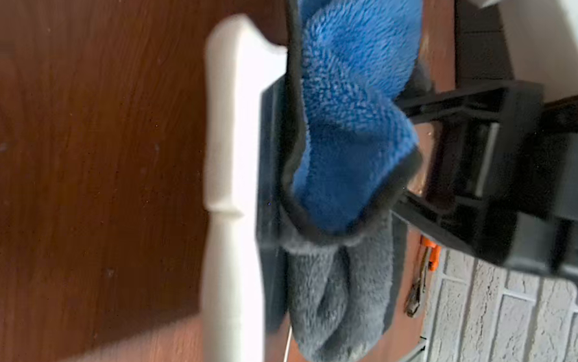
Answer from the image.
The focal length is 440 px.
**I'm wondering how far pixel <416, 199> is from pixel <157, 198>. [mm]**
126 millimeters.

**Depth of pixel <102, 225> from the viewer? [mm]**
163 millimeters.

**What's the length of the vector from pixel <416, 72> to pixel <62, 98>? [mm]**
173 millimeters.

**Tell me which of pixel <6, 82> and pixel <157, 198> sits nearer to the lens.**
Pixel <6, 82>.

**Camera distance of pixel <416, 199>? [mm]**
226 millimeters.

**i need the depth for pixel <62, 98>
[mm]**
141 millimeters.

